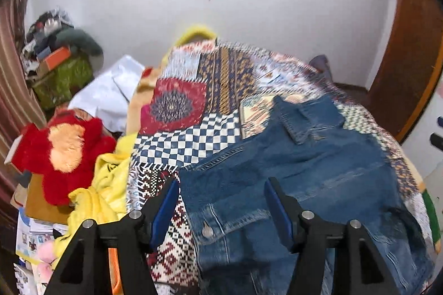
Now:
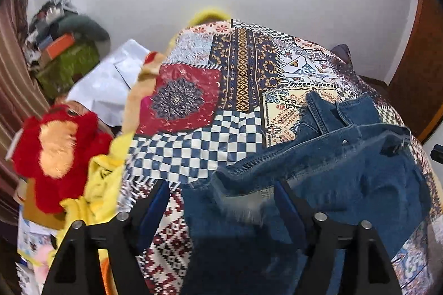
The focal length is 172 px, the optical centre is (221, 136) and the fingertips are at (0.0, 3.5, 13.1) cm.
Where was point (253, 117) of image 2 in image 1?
[232, 117]
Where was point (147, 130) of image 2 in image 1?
[149, 130]
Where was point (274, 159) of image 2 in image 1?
[248, 147]
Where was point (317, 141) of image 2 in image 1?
[280, 131]
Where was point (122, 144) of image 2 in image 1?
[127, 142]
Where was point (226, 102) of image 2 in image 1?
[211, 108]
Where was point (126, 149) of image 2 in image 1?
[131, 145]
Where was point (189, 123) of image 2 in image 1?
[183, 124]
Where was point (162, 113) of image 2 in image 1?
[160, 118]
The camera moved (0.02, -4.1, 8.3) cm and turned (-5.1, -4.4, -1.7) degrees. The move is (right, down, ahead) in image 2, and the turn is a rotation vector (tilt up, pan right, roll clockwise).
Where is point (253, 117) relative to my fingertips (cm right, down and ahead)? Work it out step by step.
Match in image 1: (232, 117)
Lens distortion: too large to triangulate
Depth: about 28.2 cm
Right of the camera = (x - centre x) * depth / focal length = (253 - 221) * 28.2 / 172 = 5.2 cm
Down from the camera = (y - centre y) * depth / focal length = (117 - 136) * 28.2 / 172 = -3.1 cm
Offset = (right, down, depth) - fingertips = (5.2, -3.1, 28.2) - (0.0, 3.5, 13.1) = (5.2, -6.6, 15.1) cm
Between the fingers? no
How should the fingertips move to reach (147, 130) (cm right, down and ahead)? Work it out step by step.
Match in image 1: (149, 130)
Lens distortion: too large to triangulate
Depth: about 31.0 cm
Right of the camera: about -14.3 cm
Down from the camera: about -1.2 cm
Offset = (right, down, depth) - fingertips = (-14.3, -1.2, 31.0) - (0.0, 3.5, 13.1) = (-14.3, -4.7, 17.9) cm
Between the fingers? no
